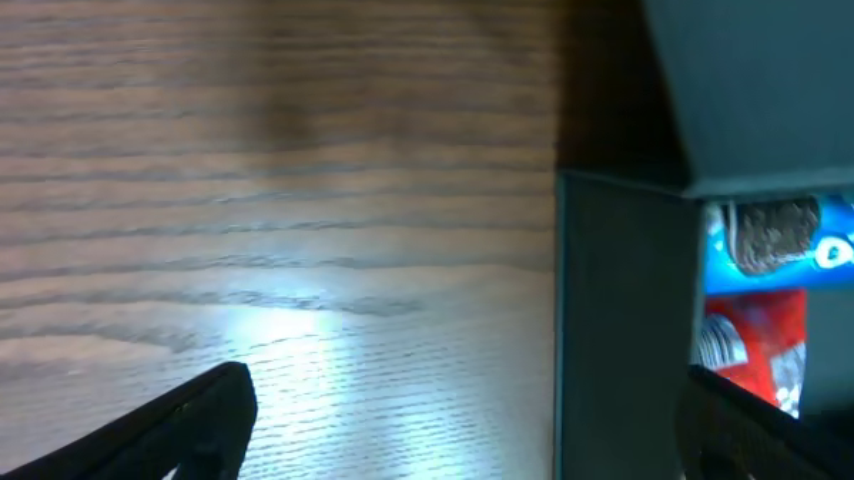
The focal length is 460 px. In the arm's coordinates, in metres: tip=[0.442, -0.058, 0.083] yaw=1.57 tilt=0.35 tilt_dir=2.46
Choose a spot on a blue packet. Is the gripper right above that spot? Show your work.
Blue packet: pixel (816, 240)
Where the gripper would land: (404, 269)
Gap right in the image ≈ 0.145 m
Gap up in the image ≈ 0.016 m
Image right, in the arm's axes = (cos(yaw), sin(yaw)) = (cos(1.57), sin(1.57)) = (0.001, 1.000)
Image up, in the arm's axes = (-sin(yaw), cos(yaw)) = (-1.000, 0.001)
Move = gap right * image right + gap up * image up = 0.145 * (0.001, 1.000) + 0.016 * (-1.000, 0.001) = (-0.016, 0.145) m
Target = tip + move = (0.442, -0.058) + (-0.016, 0.145) = (0.426, 0.087) m
Length of the move = sqrt((-0.016)^2 + 0.145^2) = 0.146 m
Lined up (within 0.02 m)? 0.146 >= 0.02, so no
